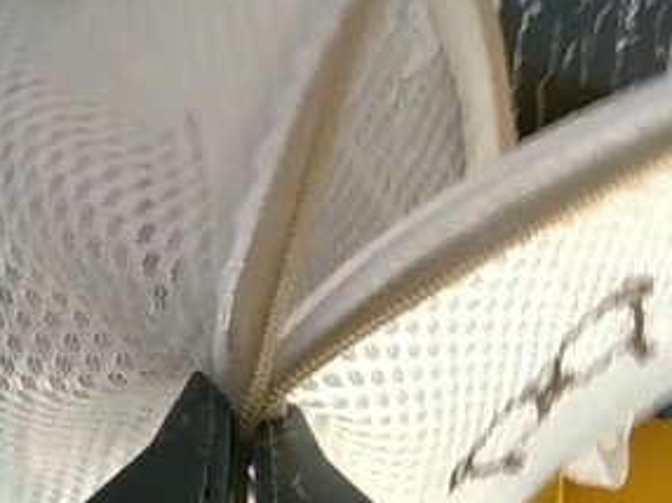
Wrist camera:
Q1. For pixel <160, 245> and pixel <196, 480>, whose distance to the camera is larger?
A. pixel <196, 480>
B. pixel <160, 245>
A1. B. pixel <160, 245>

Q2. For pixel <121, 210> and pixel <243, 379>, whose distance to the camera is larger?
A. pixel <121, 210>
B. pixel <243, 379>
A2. A. pixel <121, 210>

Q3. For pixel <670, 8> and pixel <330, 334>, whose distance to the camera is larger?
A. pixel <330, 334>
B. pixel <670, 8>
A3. B. pixel <670, 8>

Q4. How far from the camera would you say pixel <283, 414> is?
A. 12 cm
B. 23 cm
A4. A. 12 cm

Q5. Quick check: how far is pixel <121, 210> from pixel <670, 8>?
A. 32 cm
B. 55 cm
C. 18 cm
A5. B. 55 cm

